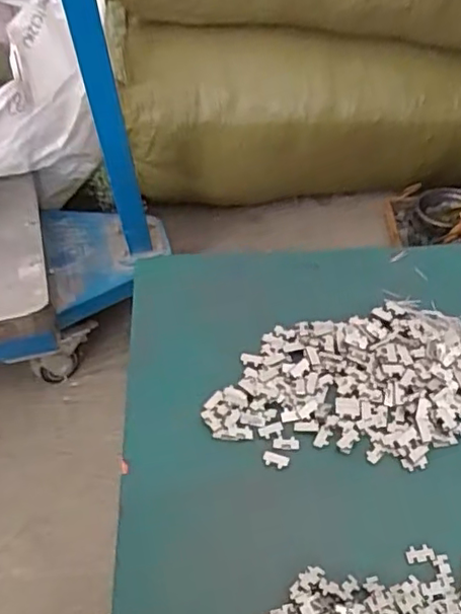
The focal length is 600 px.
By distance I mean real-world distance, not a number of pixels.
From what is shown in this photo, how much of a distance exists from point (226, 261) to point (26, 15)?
4.103ft

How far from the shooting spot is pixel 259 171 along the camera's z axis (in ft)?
5.216

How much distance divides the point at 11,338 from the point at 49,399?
208 mm

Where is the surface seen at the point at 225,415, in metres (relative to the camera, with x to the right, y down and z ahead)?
(-0.003, 0.079, 0.428)

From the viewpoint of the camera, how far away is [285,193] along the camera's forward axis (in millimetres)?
1663

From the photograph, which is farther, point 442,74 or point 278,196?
point 278,196

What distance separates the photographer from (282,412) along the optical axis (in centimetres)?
42.9

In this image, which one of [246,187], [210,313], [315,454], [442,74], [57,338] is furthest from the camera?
[246,187]

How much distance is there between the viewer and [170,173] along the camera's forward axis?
1.580 metres

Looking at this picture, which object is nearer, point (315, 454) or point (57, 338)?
point (315, 454)

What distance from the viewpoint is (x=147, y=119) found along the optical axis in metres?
1.477

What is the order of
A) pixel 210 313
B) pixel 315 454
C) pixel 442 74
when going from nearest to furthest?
pixel 315 454 < pixel 210 313 < pixel 442 74

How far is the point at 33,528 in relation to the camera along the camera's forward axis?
1.089m

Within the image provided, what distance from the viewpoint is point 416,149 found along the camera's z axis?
5.019 feet

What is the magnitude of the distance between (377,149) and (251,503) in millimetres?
1303

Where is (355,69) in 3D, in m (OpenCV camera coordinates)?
(0.285, -0.522, 1.419)

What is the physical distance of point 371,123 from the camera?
1.488m

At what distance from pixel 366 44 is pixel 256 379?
118.2 cm

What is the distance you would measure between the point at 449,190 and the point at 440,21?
1.217 feet

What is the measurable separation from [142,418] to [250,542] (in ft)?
0.391

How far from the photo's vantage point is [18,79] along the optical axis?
1.260 metres

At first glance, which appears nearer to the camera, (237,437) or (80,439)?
(237,437)

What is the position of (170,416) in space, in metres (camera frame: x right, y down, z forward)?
(-0.042, 0.079, 0.429)
